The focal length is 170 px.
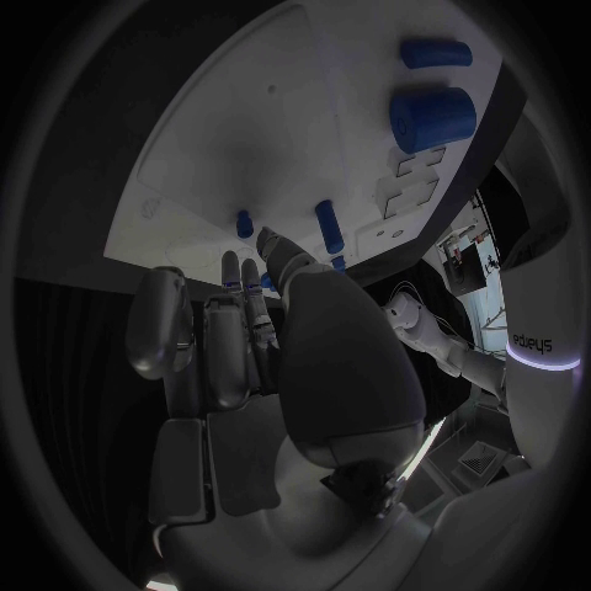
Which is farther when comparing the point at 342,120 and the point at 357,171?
the point at 357,171

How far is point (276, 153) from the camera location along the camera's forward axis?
0.084 meters

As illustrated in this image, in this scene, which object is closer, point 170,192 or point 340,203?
point 170,192

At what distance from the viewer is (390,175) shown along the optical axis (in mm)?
129

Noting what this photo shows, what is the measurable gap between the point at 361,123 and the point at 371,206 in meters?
0.108

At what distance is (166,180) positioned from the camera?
70 mm

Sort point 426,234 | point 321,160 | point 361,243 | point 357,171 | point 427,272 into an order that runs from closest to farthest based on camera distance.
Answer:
point 321,160, point 357,171, point 361,243, point 426,234, point 427,272

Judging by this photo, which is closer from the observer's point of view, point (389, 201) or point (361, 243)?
point (389, 201)

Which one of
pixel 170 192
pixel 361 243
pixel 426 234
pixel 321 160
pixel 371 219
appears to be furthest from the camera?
pixel 426 234

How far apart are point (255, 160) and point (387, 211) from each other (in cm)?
14.7

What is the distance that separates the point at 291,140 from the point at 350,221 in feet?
0.469

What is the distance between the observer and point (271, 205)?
0.123 metres

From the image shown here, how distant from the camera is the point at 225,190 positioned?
0.095 meters

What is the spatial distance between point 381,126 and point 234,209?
122mm

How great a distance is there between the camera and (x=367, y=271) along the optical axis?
487 millimetres

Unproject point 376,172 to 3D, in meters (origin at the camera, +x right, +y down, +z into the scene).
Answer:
(0.082, -0.095, 0.132)

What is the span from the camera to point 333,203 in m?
0.142

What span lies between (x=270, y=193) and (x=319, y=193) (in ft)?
0.137

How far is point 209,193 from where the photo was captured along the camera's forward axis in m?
0.092

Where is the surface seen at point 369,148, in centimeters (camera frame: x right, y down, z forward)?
(6.4, -9.5, 10.5)

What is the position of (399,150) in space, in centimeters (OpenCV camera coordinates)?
(9.4, -10.0, 10.5)

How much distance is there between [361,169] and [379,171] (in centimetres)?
2.4

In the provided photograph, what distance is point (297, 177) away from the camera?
106 millimetres
